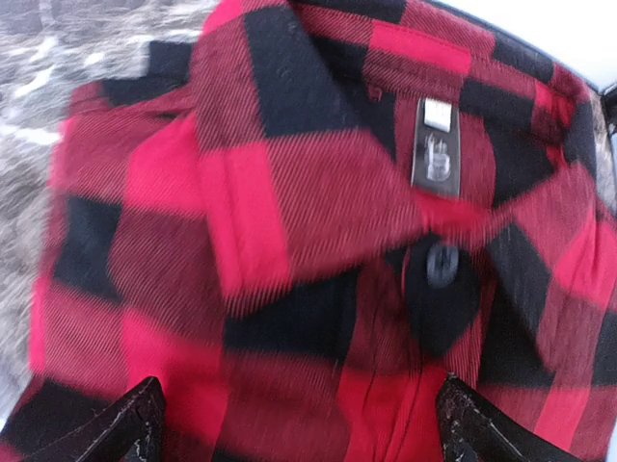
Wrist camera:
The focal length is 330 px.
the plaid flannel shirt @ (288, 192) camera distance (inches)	3.3
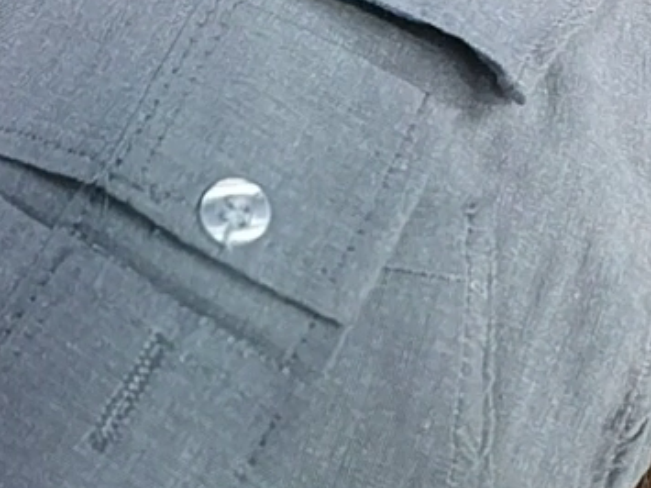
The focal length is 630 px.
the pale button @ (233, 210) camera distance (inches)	4.1
